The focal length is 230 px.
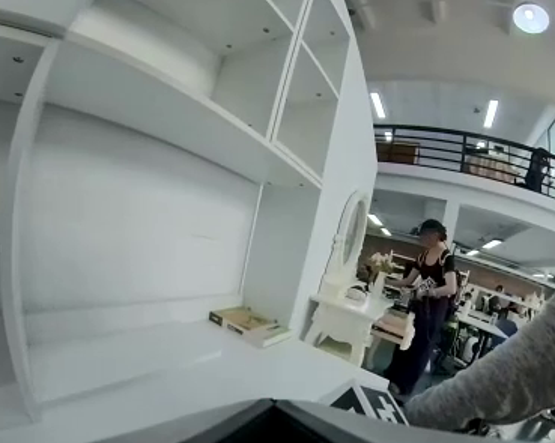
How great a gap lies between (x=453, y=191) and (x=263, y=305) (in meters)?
3.939

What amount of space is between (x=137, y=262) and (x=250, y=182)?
0.471m

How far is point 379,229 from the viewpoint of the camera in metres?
5.799

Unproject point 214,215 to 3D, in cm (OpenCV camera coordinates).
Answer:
(-19.9, -2.4, 71.9)

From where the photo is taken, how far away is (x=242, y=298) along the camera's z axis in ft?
2.749

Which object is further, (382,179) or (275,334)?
(382,179)

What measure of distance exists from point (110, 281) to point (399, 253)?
21.409 feet

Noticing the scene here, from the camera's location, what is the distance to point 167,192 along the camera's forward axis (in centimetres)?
58.4

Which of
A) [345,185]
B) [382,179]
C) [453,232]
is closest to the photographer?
[345,185]

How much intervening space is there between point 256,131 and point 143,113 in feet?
0.774

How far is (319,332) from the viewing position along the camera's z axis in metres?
1.368

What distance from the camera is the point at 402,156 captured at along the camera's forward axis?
403.9 cm

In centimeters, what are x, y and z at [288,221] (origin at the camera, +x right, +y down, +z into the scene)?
(3.6, -0.1, 78.7)

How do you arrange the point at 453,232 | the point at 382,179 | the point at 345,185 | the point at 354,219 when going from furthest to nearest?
the point at 382,179 → the point at 453,232 → the point at 354,219 → the point at 345,185

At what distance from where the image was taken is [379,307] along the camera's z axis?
4.972ft

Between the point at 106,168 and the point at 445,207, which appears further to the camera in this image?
the point at 445,207

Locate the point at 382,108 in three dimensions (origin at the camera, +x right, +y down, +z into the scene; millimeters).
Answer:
(2069, -2356, 4406)

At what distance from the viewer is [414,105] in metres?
4.082

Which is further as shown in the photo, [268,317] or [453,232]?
[453,232]

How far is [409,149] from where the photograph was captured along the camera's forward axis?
397.7cm

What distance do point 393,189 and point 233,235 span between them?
3.800 meters

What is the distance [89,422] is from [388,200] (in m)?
5.148

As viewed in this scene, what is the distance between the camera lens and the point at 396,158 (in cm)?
409.5
